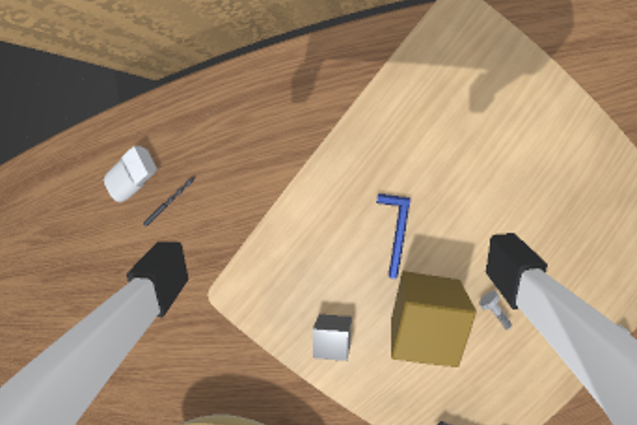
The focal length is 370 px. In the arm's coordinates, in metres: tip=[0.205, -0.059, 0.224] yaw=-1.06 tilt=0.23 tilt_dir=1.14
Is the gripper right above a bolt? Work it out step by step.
Bolt: pixel (498, 310)
Where the gripper would land: (362, 203)
Error right in the image ≈ 0.092 m
Error up in the image ≈ -0.072 m
Image right, in the arm's axes = (cos(yaw), sin(yaw)) = (cos(-1.06), sin(-1.06)) = (0.489, -0.872)
Image up, in the arm's axes = (-sin(yaw), cos(yaw)) = (0.872, 0.489)
Move = error right × image right + error up × image up = 0.092 × (0.489, -0.872) + (-0.072) × (0.872, 0.489) = (-0.018, -0.115) m
New position = tip + move = (0.205, -0.059) + (-0.018, -0.115) = (0.187, -0.174) m
Length of the move = √((-0.018)² + (-0.115)²) = 0.116 m
Lined up (within 0.02 m)? 0.116 ≥ 0.02, so no
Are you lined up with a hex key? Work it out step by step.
Hex key: pixel (399, 228)
Where the gripper would land: (362, 203)
Error right in the image ≈ 0.023 m
Error up in the image ≈ -0.015 m
Image right, in the arm's axes = (cos(yaw), sin(yaw)) = (cos(-1.06), sin(-1.06)) = (0.489, -0.872)
Image up, in the arm's axes = (-sin(yaw), cos(yaw)) = (0.872, 0.489)
Move = error right × image right + error up × image up = 0.023 × (0.489, -0.872) + (-0.015) × (0.872, 0.489) = (-0.002, -0.027) m
New position = tip + move = (0.205, -0.059) + (-0.002, -0.027) = (0.203, -0.086) m
Length of the move = √((-0.002)² + (-0.027)²) = 0.027 m
Lined up (within 0.02 m)? 0.027 ≥ 0.02, so no
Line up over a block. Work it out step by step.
Block: pixel (431, 319)
Where the gripper would land: (362, 203)
Error right in the image ≈ 0.040 m
Error up in the image ≈ -0.056 m
Image right, in the arm's axes = (cos(yaw), sin(yaw)) = (cos(-1.06), sin(-1.06)) = (0.489, -0.872)
Image up, in the arm's axes = (-sin(yaw), cos(yaw)) = (0.872, 0.489)
Move = error right × image right + error up × image up = 0.040 × (0.489, -0.872) + (-0.056) × (0.872, 0.489) = (-0.029, -0.062) m
New position = tip + move = (0.205, -0.059) + (-0.029, -0.062) = (0.176, -0.121) m
Length of the move = √((-0.029)² + (-0.062)²) = 0.068 m
Lined up to begin with (within 0.02 m)? 0.068 ≥ 0.02, so no
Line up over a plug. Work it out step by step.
Plug: pixel (129, 174)
Where the gripper would land: (362, 203)
Error right in the image ≈ -0.165 m
Error up in the image ≈ 0.021 m
Image right, in the arm's axes = (cos(yaw), sin(yaw)) = (cos(-1.06), sin(-1.06)) = (0.489, -0.872)
Image up, in the arm's axes = (-sin(yaw), cos(yaw)) = (0.872, 0.489)
Move = error right × image right + error up × image up = -0.165 × (0.489, -0.872) + 0.021 × (0.872, 0.489) = (-0.062, 0.154) m
New position = tip + move = (0.205, -0.059) + (-0.062, 0.154) = (0.143, 0.095) m
Length of the move = √((-0.062)² + 0.154²) = 0.166 m
Lined up to begin with (within 0.02 m)? 0.166 ≥ 0.02, so no
